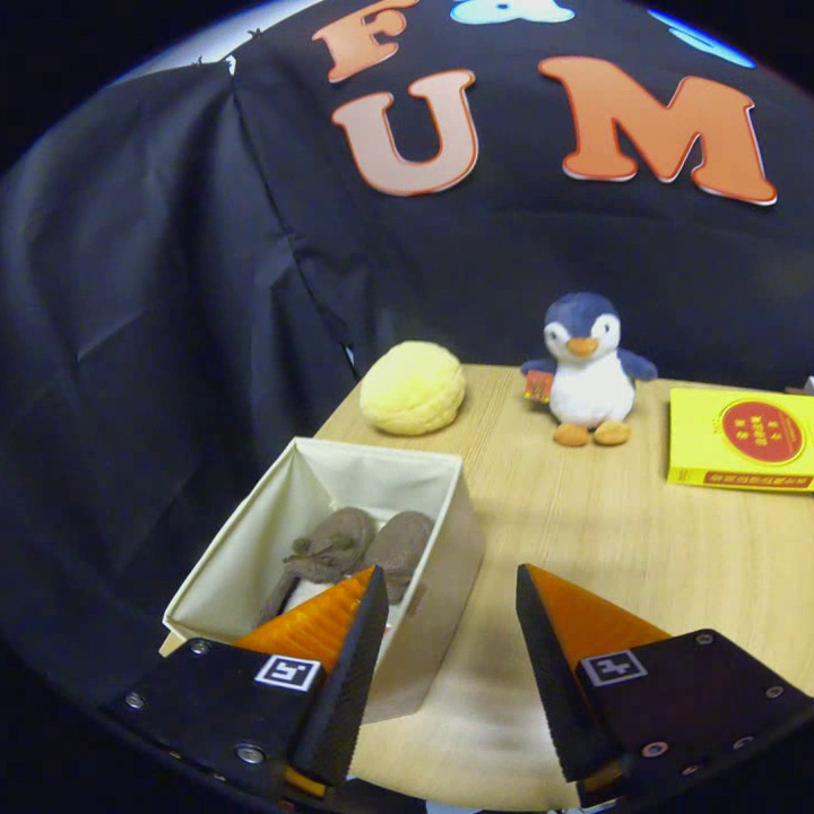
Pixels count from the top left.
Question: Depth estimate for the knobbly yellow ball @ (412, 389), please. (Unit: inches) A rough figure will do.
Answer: 21 inches from the camera.

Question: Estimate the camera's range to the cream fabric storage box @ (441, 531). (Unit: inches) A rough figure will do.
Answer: Close to 10 inches.

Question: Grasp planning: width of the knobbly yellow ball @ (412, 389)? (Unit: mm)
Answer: Maybe 161 millimeters.

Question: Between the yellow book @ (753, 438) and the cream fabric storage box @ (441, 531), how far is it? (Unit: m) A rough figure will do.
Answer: Around 0.44 meters, point to point.

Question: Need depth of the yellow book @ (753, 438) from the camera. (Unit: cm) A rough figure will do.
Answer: Looks like 38 centimeters.

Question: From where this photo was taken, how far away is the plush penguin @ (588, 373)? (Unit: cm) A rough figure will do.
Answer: About 47 centimeters from the camera.

